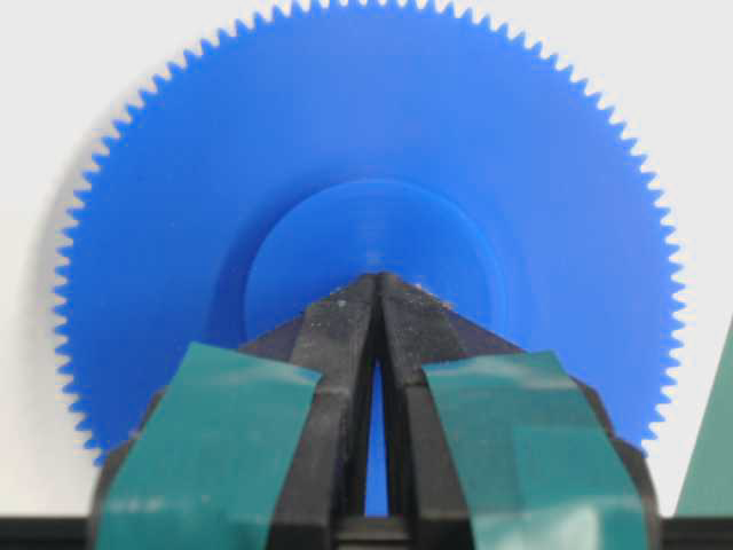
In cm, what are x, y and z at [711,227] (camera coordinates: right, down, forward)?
(8.9, -1.1, 18.2)

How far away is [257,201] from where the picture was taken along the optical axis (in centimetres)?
16.6

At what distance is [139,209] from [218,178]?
0.063 ft

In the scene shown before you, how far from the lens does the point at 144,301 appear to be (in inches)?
6.53

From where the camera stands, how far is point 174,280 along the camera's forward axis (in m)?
0.166

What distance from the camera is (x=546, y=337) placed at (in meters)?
0.167

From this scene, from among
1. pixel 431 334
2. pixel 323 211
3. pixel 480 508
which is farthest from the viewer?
pixel 323 211

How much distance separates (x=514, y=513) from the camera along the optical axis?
6.3 cm

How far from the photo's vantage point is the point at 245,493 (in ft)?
0.215

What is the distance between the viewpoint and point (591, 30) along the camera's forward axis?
6.91 inches

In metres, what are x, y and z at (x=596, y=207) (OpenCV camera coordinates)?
(0.055, -0.014, 0.167)

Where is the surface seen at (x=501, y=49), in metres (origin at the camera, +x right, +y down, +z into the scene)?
(0.033, -0.051, 0.167)

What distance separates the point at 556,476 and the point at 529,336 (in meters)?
0.102

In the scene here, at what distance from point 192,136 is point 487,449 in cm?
11.6

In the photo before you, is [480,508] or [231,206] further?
[231,206]

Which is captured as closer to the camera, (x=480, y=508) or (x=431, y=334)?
(x=480, y=508)

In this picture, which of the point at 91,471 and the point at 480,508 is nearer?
the point at 480,508

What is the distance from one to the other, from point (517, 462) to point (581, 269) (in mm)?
106

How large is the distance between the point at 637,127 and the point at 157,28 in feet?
0.389

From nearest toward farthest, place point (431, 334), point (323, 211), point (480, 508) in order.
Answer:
point (480, 508) → point (431, 334) → point (323, 211)

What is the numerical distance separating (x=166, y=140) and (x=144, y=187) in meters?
0.012

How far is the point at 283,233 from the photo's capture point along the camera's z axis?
16.4 cm

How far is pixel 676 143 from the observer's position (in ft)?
0.588
